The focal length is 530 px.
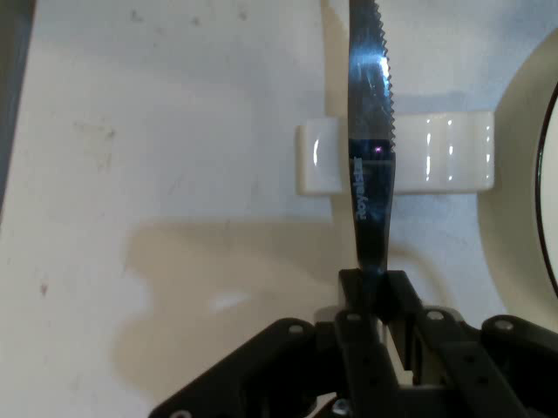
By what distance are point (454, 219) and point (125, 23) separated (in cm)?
16.6

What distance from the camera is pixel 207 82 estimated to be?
0.758 feet

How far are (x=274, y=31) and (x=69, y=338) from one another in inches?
6.45

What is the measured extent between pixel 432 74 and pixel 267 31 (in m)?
0.072

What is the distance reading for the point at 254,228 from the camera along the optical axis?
23.0 centimetres

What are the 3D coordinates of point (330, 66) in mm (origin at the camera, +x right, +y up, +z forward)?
(21, 61, 225)

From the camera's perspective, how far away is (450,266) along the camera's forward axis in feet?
0.727

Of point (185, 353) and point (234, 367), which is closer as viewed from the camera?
point (234, 367)

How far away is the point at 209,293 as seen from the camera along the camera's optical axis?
232 mm

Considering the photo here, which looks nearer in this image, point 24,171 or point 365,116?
point 365,116

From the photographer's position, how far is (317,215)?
0.227 meters

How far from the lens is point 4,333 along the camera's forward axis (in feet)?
0.797

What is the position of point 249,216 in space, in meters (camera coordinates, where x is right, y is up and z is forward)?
(-0.013, -0.003, 0.230)

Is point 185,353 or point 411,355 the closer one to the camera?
point 411,355

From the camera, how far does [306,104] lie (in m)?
0.227

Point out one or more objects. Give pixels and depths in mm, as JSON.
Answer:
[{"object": "knife", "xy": [370, 149], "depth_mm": 171}]

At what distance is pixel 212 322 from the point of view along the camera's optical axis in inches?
9.15
